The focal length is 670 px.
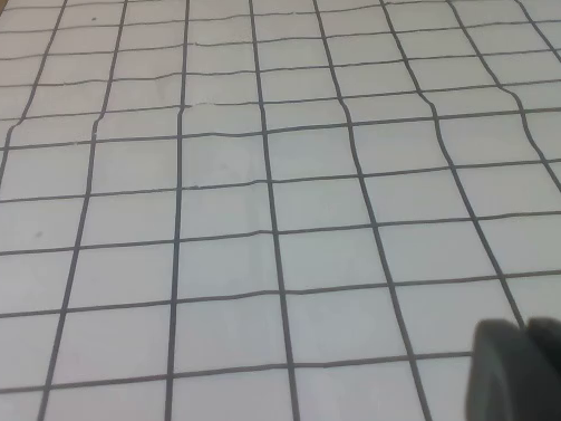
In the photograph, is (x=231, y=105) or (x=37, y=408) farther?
(x=231, y=105)

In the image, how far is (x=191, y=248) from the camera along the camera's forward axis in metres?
0.32

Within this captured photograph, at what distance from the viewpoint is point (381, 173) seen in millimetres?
360

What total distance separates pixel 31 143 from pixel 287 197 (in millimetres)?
157

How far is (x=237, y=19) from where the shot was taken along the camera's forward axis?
0.51 m

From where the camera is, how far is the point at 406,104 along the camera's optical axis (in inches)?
16.16

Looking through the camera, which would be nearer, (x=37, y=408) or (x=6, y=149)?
(x=37, y=408)

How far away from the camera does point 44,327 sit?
11.18 inches

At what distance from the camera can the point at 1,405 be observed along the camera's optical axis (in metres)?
0.26

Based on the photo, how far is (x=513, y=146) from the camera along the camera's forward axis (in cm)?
37.4

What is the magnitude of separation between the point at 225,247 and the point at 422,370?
108mm

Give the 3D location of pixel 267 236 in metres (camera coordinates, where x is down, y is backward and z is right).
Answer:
(0.012, -0.324, -0.006)

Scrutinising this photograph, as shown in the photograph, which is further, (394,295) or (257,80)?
(257,80)

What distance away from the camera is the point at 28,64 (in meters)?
0.46

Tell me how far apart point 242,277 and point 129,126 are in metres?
0.14

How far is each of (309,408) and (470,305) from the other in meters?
0.09

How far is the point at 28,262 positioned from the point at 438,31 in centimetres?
32.0

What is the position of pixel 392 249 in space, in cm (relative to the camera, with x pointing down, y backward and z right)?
(1.8, -31.5, 5.2)

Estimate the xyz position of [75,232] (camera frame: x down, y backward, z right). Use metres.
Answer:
(0.011, -0.330, -0.101)

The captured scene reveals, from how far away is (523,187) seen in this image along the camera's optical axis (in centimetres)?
34.8

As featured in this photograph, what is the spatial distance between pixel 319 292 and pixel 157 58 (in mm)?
242
